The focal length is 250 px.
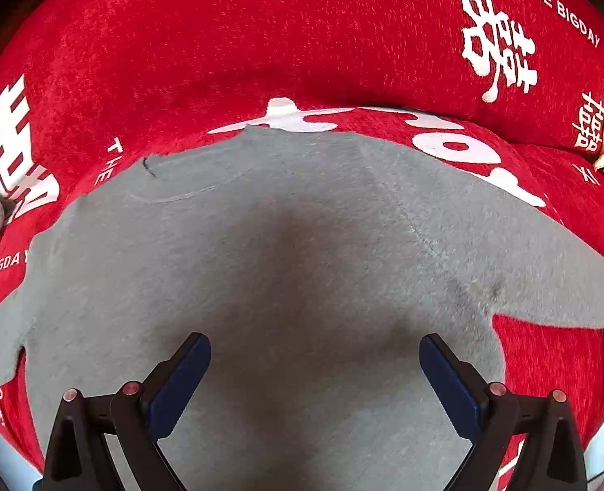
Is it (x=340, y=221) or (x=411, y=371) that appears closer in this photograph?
(x=411, y=371)

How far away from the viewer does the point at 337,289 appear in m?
0.148

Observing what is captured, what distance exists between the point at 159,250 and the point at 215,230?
4.9 centimetres

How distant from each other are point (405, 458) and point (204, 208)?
0.223 m

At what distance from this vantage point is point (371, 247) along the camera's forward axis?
6.38 inches

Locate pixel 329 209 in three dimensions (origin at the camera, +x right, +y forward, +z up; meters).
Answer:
(0.020, 0.181, 0.026)

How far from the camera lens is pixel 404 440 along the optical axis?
0.099 metres

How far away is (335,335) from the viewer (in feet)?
0.439

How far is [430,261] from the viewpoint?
153 mm

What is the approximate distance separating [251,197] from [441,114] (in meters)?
0.303

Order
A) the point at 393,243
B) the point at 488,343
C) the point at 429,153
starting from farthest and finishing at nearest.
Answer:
the point at 429,153
the point at 393,243
the point at 488,343

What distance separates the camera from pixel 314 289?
0.149m

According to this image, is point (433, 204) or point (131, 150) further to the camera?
point (131, 150)

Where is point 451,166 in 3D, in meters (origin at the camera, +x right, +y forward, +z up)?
(0.146, 0.208, 0.081)

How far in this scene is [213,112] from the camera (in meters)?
0.274

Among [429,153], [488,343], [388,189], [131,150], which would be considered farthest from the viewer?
[131,150]

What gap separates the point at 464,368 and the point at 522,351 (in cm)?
11.6

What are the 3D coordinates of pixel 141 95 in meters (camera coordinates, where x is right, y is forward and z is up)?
(-0.199, 0.223, 0.188)

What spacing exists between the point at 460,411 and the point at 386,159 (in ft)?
0.662

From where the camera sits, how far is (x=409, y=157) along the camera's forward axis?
210 mm

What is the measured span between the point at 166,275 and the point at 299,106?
258mm

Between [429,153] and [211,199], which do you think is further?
[429,153]

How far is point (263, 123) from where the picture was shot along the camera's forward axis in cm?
27.5
